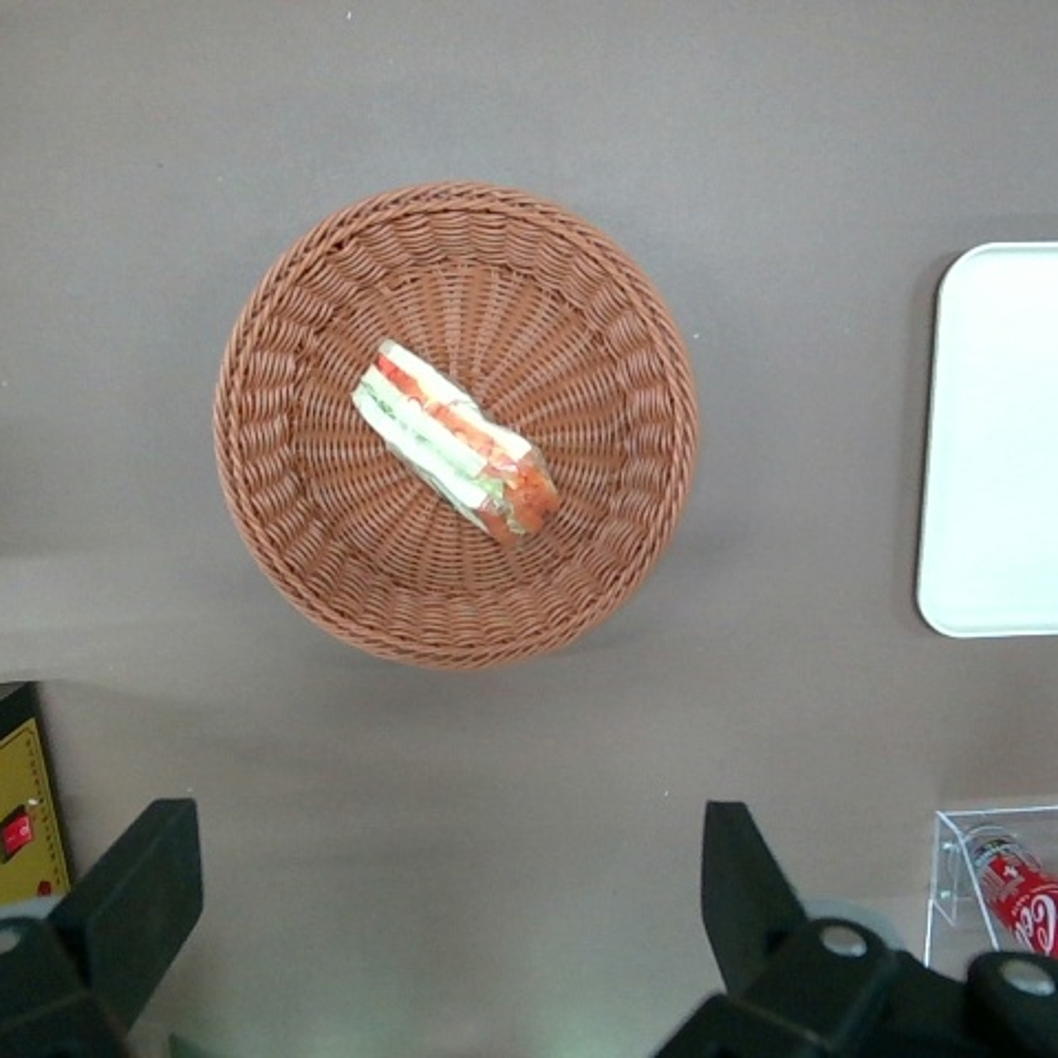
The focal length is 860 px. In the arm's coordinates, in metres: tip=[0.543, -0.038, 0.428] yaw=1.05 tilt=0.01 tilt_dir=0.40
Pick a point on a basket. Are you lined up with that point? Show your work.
Basket: pixel (483, 276)
Going straight down, the gripper lands at: (493, 532)
Gap right in the picture ≈ -0.006 m
Gap up in the picture ≈ 0.152 m
Picture right, in the arm's axes = (cos(yaw), sin(yaw)) = (cos(1.05), sin(1.05)) = (0.498, 0.867)
Picture up, in the arm's axes = (-sin(yaw), cos(yaw)) = (-0.867, 0.498)
Move = gap right · picture right + gap up · picture up = -0.006 · (0.498, 0.867) + 0.152 · (-0.867, 0.498) = (-0.135, 0.070) m
Target = tip + move = (0.543, -0.038) + (-0.135, 0.070) = (0.408, 0.032) m
Length of the move = √((-0.135)² + 0.070²) = 0.152 m
Lined up (within 0.02 m)? 0.152 ≥ 0.02, so no
